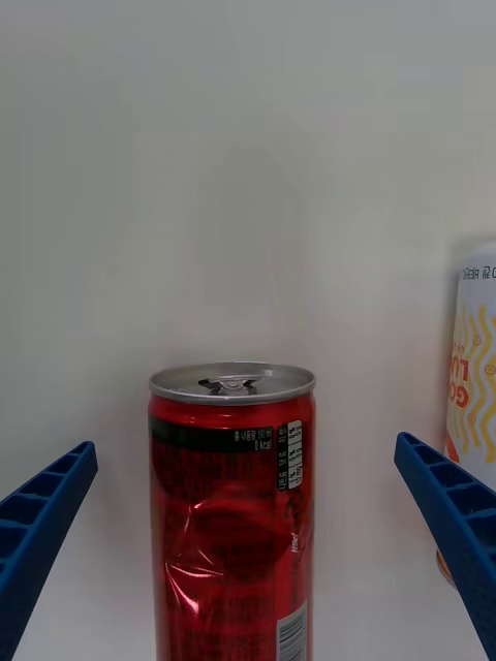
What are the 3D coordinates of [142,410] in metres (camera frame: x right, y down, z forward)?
(-0.039, 0.030, 0.152)

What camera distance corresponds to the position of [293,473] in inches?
4.32

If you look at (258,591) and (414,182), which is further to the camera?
(414,182)

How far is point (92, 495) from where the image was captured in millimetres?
151

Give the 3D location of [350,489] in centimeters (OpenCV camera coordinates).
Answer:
(4.5, 6.8, 17.3)

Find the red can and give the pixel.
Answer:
[231,516]

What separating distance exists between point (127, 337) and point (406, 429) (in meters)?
0.123

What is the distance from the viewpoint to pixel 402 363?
17.3 centimetres

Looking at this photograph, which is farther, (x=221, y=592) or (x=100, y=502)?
(x=100, y=502)

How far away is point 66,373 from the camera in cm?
14.5

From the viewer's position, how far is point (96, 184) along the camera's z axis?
0.464 ft

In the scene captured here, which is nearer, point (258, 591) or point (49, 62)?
point (258, 591)

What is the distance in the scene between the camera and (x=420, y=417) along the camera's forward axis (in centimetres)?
17.7

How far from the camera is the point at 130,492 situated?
0.153 meters

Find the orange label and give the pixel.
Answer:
(472, 352)

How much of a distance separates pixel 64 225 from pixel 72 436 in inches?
2.98

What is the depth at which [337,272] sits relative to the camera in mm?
163

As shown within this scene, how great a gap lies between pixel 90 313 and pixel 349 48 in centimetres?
14.1

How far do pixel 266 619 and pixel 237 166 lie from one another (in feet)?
0.482
